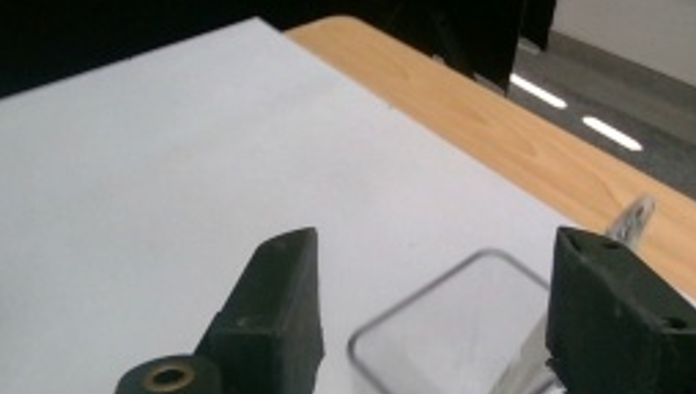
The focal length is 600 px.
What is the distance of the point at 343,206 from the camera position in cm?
36.1

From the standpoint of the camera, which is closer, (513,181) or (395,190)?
(395,190)

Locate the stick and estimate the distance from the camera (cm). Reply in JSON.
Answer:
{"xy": [516, 378], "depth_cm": 16.1}

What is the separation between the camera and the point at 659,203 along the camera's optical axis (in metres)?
0.376

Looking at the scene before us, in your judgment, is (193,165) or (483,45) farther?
(483,45)

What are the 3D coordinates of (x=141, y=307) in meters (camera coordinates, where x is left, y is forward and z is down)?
(0.106, 0.308, 0.057)

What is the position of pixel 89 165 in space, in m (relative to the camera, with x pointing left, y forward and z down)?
(0.169, 0.403, -0.020)

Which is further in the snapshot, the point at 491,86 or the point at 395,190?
the point at 491,86

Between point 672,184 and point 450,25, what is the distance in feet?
2.082

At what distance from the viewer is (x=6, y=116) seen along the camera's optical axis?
454mm

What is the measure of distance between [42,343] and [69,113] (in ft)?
0.704

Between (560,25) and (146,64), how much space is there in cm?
153.4

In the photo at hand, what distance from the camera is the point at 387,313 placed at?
16.7 cm

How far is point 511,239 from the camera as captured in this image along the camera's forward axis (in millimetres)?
333

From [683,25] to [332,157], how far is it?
4.675ft

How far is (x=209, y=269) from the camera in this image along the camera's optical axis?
32.6 cm

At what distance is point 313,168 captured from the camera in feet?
1.282

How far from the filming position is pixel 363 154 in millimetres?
399
